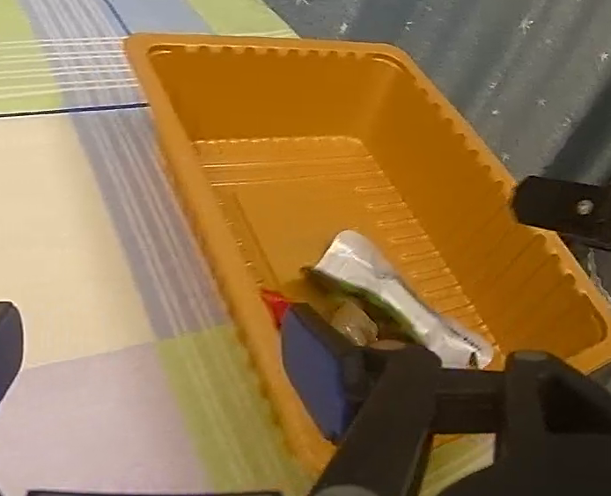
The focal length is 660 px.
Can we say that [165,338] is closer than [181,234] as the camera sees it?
Yes

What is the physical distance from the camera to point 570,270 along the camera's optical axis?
36.2cm

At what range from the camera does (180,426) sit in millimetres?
286

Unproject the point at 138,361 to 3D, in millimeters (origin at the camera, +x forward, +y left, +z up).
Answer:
(299, 76, -54)

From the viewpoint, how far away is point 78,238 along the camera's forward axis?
0.329 metres

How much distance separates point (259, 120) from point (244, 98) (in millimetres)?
22

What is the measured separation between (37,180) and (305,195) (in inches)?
6.61

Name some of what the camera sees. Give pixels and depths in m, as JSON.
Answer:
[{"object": "orange plastic tray", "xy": [480, 171], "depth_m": 0.409}, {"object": "white-green snack packet", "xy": [392, 294], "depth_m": 0.351}]

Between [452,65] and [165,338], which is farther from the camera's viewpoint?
[452,65]

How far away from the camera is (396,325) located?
34.5cm

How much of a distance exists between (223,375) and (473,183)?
8.02 inches

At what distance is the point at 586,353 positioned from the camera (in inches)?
12.57

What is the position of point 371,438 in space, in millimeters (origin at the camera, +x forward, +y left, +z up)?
(81, -9, -24)

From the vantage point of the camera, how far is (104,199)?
355 millimetres

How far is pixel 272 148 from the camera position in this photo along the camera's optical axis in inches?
17.27

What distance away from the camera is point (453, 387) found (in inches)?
3.91

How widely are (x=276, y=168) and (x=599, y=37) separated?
2.726 ft

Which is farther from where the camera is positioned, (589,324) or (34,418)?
(589,324)
